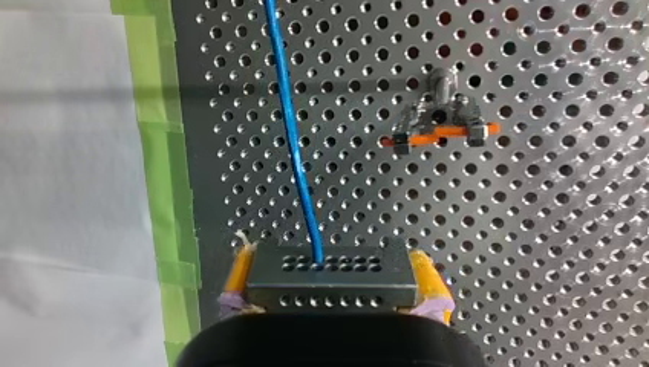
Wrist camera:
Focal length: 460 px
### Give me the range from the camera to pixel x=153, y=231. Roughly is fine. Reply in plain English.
That's 0.41 m.

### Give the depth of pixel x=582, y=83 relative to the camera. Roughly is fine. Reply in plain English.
It's roughly 0.29 m from the lens.

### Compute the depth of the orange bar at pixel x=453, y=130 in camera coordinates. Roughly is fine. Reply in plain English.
It's 0.16 m away.

